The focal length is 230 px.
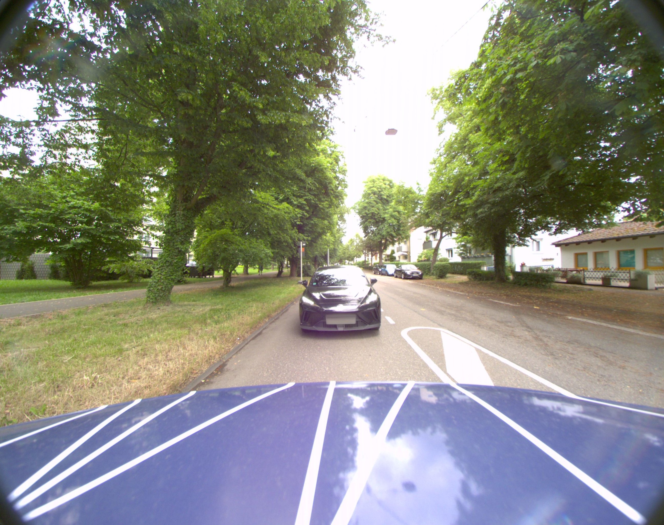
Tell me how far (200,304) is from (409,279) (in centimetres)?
1794

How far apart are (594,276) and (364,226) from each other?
87.2 ft

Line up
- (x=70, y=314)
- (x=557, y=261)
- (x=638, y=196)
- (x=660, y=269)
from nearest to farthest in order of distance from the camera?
(x=70, y=314), (x=638, y=196), (x=660, y=269), (x=557, y=261)

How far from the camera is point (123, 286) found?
14.8 metres

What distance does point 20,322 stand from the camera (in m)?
5.81

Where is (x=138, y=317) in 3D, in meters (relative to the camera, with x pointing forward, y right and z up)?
(6.07, -5.06, -1.36)

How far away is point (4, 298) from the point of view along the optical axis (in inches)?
377

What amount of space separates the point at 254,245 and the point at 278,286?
14.9 feet

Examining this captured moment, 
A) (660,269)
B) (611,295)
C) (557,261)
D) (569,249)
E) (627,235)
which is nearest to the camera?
(611,295)

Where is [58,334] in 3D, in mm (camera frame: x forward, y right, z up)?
(4644, -5479, -1384)

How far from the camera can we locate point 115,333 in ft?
16.2

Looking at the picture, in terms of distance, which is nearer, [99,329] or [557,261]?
[99,329]

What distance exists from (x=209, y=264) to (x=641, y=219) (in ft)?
54.4

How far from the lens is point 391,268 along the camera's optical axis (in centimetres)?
2920

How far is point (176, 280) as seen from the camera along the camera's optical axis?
661 cm

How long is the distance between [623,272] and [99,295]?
27.6 m

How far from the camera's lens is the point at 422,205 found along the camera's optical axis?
14984mm

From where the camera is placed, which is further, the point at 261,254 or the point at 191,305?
the point at 261,254

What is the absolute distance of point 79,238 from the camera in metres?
12.3

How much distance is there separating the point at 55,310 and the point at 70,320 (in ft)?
6.23

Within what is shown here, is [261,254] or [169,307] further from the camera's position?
[261,254]

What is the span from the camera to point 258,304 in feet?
27.7

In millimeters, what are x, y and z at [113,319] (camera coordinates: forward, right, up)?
(6021, -5670, -1396)
